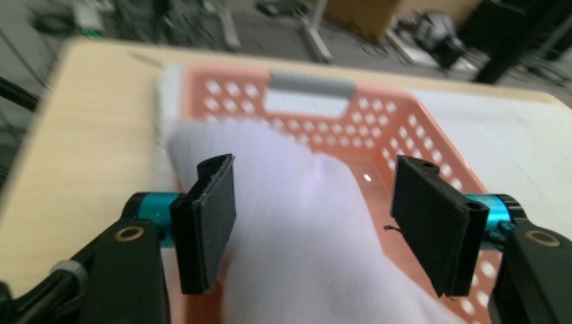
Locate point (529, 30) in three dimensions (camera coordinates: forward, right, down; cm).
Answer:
(122.0, 102.0, -55.2)

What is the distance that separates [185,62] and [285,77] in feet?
0.70

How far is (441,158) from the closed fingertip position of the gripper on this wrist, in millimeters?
178

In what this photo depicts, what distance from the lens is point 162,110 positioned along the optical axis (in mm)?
310

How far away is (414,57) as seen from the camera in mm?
2259

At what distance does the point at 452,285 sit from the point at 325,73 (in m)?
0.43

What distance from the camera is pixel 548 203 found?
372 mm

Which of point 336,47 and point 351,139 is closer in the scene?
point 351,139

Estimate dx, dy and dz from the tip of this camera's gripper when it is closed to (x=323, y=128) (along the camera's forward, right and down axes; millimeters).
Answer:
(174, 26, -40)

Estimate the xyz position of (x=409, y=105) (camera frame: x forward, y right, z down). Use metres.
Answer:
(0.276, 0.116, -0.053)

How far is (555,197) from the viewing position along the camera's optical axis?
0.38 meters

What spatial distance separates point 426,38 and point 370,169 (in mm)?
2503

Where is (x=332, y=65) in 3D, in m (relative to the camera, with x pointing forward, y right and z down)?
(1.849, 0.291, -0.610)

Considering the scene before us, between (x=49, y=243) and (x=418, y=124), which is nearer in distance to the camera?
(x=49, y=243)

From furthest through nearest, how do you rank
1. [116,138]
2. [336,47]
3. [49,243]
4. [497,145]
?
[336,47] > [497,145] > [116,138] > [49,243]

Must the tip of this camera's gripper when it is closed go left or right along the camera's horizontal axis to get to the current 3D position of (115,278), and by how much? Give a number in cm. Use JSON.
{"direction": "left", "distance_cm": 3.9}

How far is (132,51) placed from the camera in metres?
0.38

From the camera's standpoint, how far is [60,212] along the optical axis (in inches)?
8.84

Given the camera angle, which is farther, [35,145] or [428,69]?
[428,69]

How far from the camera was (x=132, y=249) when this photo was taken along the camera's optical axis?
5.7 centimetres

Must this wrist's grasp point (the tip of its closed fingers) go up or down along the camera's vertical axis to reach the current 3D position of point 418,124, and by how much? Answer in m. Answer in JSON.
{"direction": "up", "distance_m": 0.041}

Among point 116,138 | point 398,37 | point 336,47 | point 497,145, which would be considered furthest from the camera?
point 398,37

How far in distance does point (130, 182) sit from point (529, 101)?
73.4cm

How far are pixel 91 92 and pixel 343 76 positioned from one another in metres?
0.35

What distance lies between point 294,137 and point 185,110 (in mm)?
112

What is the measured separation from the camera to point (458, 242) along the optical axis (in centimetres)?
6.9

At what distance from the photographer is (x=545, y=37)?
3.01 m
